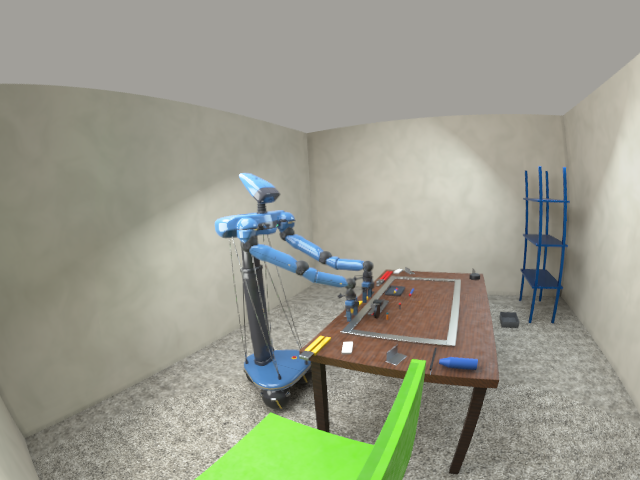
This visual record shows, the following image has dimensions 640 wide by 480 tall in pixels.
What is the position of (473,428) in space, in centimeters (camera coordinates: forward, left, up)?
(108.2, -76.9, -94.4)

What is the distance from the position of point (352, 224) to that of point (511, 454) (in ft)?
13.021

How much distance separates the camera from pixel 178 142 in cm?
258.9

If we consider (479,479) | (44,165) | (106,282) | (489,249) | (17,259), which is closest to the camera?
(479,479)

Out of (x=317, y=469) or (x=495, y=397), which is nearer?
(x=317, y=469)

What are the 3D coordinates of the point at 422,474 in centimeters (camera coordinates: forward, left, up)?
(121.1, -59.7, -136.6)

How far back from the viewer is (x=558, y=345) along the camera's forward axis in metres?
2.144

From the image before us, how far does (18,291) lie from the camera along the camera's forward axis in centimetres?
124.2

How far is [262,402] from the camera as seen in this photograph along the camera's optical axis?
2029mm

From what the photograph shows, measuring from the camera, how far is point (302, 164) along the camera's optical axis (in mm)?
4745

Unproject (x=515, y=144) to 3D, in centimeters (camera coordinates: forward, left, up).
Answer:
(330.9, -280.0, 136.8)

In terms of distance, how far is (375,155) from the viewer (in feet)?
14.265

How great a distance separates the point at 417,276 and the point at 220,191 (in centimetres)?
232.9

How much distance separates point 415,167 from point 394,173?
0.345m

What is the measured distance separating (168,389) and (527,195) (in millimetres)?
4734

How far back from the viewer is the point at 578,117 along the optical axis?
2341 mm

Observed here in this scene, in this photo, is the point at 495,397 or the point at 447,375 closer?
the point at 447,375

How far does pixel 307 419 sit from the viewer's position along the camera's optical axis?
5.989ft

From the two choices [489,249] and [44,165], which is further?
[489,249]

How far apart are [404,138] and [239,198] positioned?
258.9cm

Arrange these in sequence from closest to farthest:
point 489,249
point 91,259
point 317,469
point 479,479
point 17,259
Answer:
1. point 317,469
2. point 479,479
3. point 17,259
4. point 91,259
5. point 489,249

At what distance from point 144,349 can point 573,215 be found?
212.75 inches

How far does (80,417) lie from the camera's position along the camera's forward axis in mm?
1479
